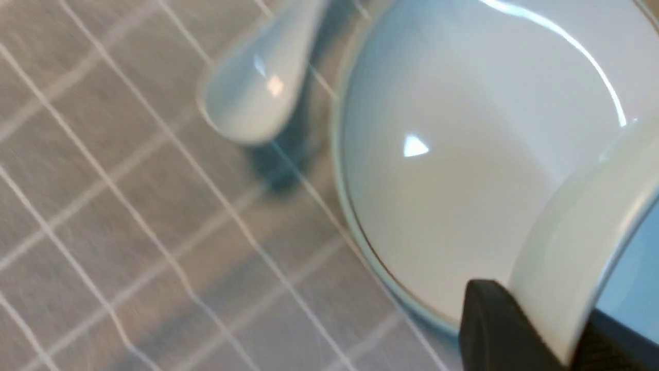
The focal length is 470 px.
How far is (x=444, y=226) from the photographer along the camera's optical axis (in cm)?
23.3

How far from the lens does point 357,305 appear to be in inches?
9.38

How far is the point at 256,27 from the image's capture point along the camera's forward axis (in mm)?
233

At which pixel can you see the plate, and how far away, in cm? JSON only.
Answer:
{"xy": [453, 169], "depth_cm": 23.4}

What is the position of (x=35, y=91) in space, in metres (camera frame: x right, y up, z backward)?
(-0.147, 0.050, -0.227)

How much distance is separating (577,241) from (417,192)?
5.56 inches

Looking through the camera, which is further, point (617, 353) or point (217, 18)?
point (217, 18)

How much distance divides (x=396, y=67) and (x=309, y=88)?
0.044 metres

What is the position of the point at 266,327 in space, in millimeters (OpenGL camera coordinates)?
(-36, -68, -236)

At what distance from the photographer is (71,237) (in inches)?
9.06

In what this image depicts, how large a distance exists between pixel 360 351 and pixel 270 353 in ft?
0.149

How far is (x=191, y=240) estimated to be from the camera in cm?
23.3

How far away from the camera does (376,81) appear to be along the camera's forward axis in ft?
0.737

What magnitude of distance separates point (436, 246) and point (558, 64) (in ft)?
0.361

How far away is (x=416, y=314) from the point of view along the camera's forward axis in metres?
0.240

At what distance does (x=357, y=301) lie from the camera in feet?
0.782
